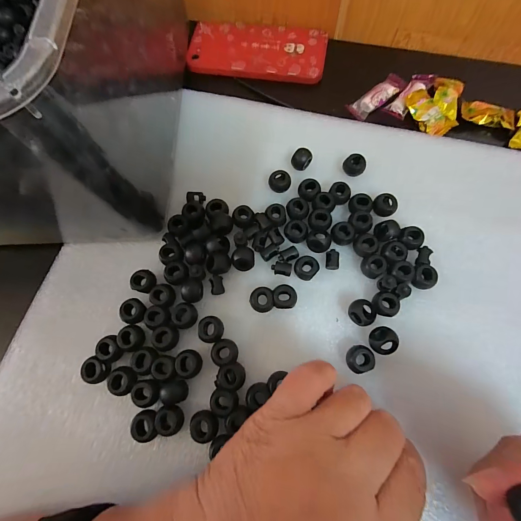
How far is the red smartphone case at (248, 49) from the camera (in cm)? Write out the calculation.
Edge pixels: (188, 46), (325, 58)
Actual size ≈ 14.0 cm
Size in pixels = √((325 - 188)² + (58 - 46)²) = 138 px
Focal length ≈ 280 px
Distance = focal length · actual size / size in pixels = 280 · 14.0 / 138 = 28.4 cm
